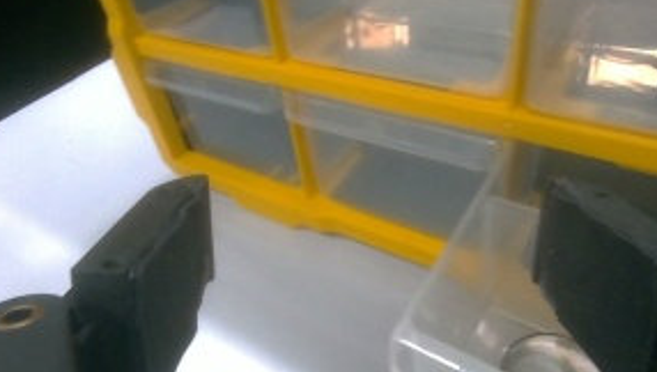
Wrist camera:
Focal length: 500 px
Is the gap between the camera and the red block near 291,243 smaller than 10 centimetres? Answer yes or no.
Not found.
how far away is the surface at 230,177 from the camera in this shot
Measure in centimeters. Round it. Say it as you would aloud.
Thirty-five centimetres.
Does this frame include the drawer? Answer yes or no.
Yes.
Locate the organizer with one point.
393,90
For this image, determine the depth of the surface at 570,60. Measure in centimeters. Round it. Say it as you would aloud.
Eighteen centimetres.
